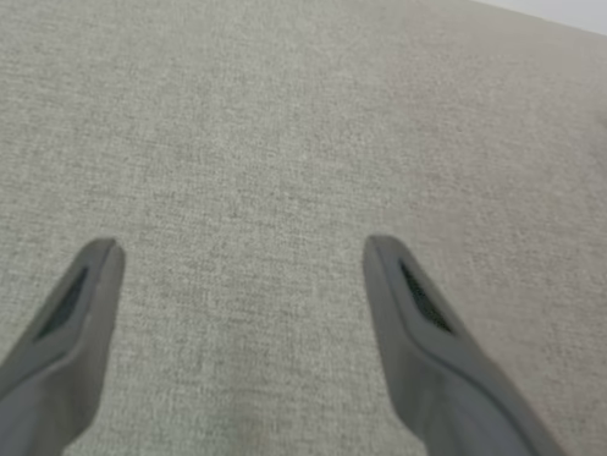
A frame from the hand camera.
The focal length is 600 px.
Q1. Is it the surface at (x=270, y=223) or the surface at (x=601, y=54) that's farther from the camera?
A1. Farther: the surface at (x=601, y=54)

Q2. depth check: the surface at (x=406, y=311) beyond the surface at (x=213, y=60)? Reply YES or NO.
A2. NO.

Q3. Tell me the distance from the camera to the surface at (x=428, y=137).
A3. Roughly 244 mm.

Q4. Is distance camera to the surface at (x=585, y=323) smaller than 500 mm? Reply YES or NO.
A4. YES.

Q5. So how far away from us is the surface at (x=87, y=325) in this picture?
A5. The surface at (x=87, y=325) sits about 80 mm away.

